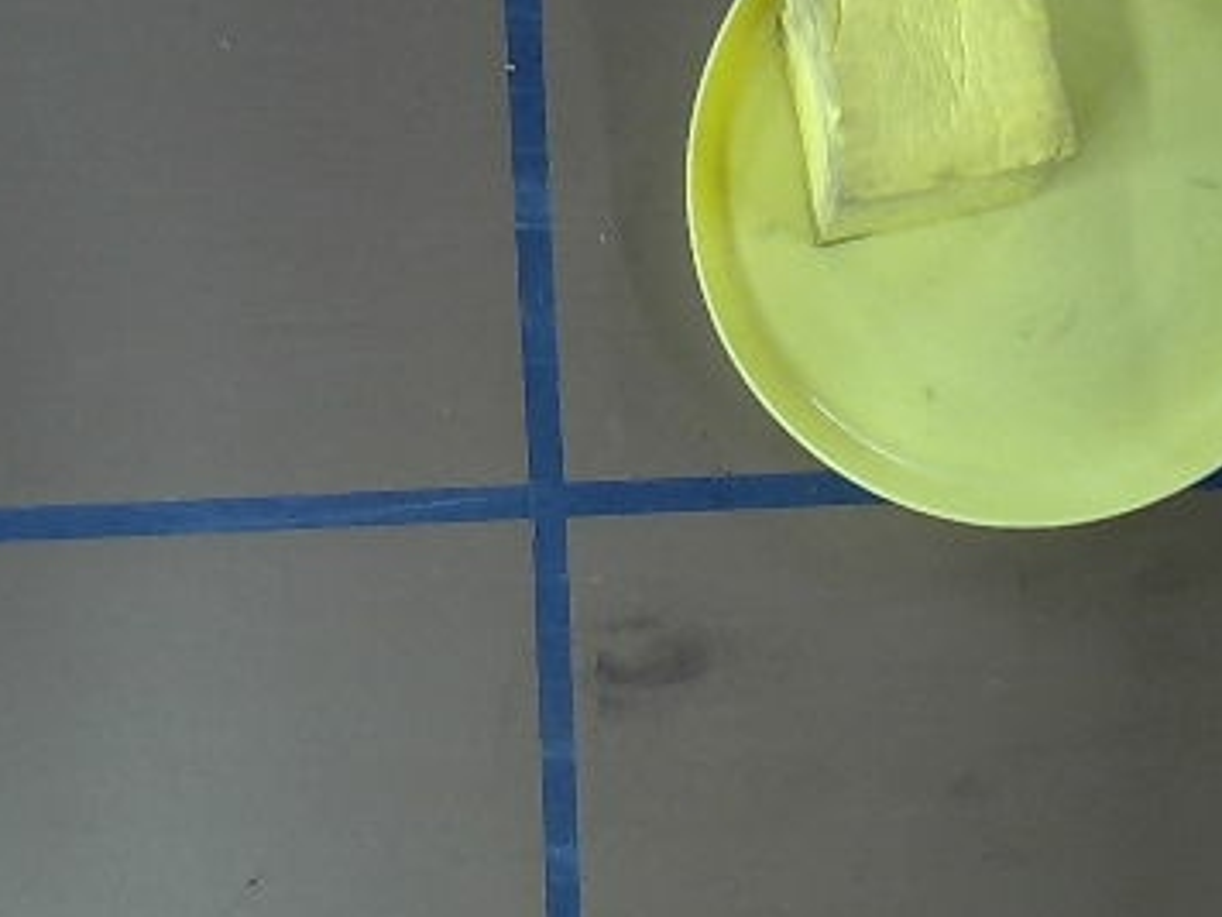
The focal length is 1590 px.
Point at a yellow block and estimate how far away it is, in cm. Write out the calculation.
Pixel: (938, 63)
Opposite edges: (789, 95), (1056, 45)
Apparent size = √((1056 − 789)² + (95 − 45)²) = 272 px
True size ≈ 6.8 cm
Depth = focal length × true size / apparent size = 1590 × 6.8 / 272 = 39.8 cm
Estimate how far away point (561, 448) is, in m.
0.451
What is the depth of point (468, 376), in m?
0.449
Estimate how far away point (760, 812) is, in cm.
46.3
